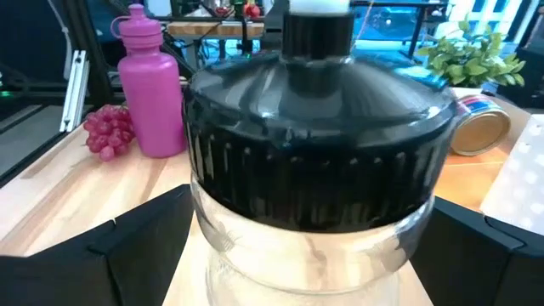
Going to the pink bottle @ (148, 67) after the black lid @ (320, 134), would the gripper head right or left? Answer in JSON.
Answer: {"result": "left"}
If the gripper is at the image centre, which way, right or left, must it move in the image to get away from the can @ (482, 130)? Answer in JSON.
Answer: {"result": "left"}
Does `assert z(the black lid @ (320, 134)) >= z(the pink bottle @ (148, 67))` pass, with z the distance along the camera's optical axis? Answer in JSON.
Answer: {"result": "no"}
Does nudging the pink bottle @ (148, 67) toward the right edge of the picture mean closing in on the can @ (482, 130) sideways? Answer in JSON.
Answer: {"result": "yes"}
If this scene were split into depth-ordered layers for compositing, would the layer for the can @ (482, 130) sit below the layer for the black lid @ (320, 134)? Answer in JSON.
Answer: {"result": "yes"}
